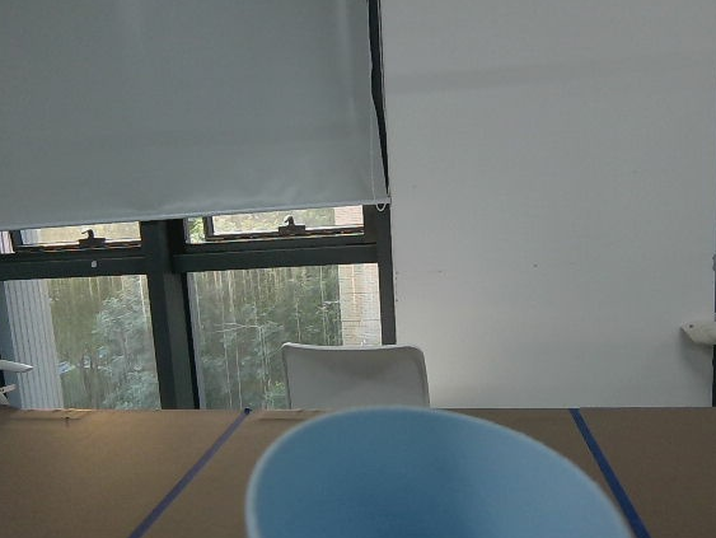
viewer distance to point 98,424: 0.73 metres
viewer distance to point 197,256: 2.23 metres
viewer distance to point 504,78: 1.68 metres
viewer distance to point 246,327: 2.28 metres
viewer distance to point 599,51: 1.64 metres
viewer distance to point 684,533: 0.44 metres
